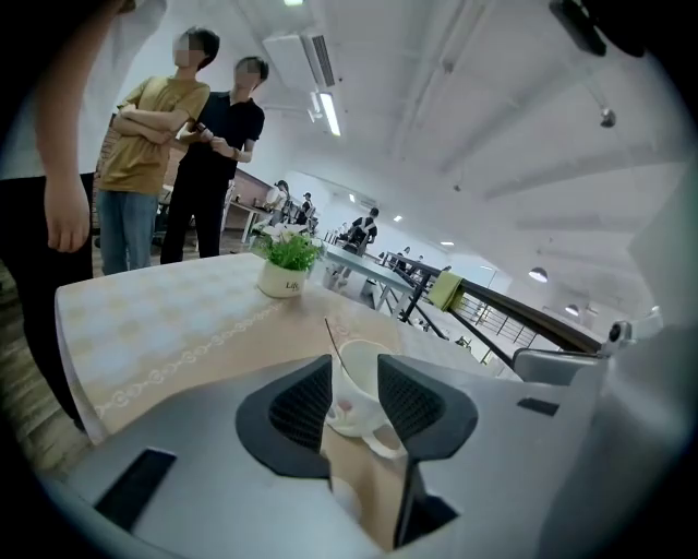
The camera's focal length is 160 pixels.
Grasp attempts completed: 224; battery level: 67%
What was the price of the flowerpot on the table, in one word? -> Unknown
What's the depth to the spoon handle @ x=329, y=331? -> 0.34 meters.
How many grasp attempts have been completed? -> 224 grasp attempts have been completed.
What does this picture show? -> It shows a gripper reaching for a white cup on a table in a bright indoor space while people stand nearby.
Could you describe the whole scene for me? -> A gripper with dark, textured jaws is positioned around a white cup on a table partly covered by a checked cloth, with a potted plant nearby. Several people stand around, including one in a mustard-yellow shirt with crossed arms and one in a dark shirt. Behind them is a large, bright room with a white ceiling, lights, more tables and dark railings.
